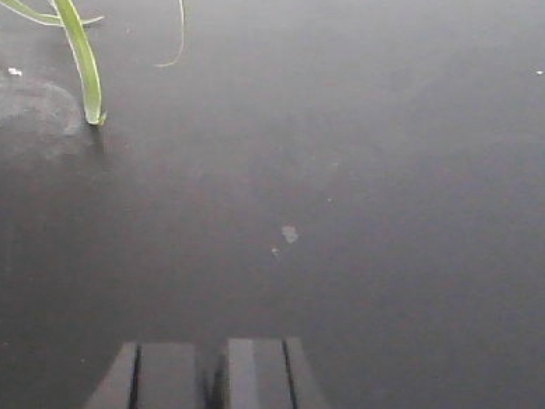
How far away does pixel [502, 60] sit from the point where this was shot? A rough figure will do. Answer in a sentence.
The estimated depth of pixel [502, 60] from the camera is 549 mm.
How far away does pixel [363, 359] sit from the point where this was shot? A rough figure will do. Answer in a sentence.
The estimated depth of pixel [363, 359] from the camera is 294 mm.
How far away does pixel [453, 101] sit from the point where this was shot? A rough figure will do. Answer in a sentence.
The estimated depth of pixel [453, 101] from the camera is 492 mm.
How far away does pixel [250, 297] sit from the point where this was shot? A rough figure will do. Answer in a sentence.
The estimated depth of pixel [250, 297] from the camera is 324 mm.
How far away does pixel [53, 77] sit from the point where this was shot? A rough figure will do. Answer in a sentence.
The estimated depth of pixel [53, 77] from the camera is 518 mm.
How far away does pixel [215, 37] sit from the point where this was shot? A rough figure will do. Answer in a sentence.
The estimated depth of pixel [215, 37] from the camera is 590 mm.
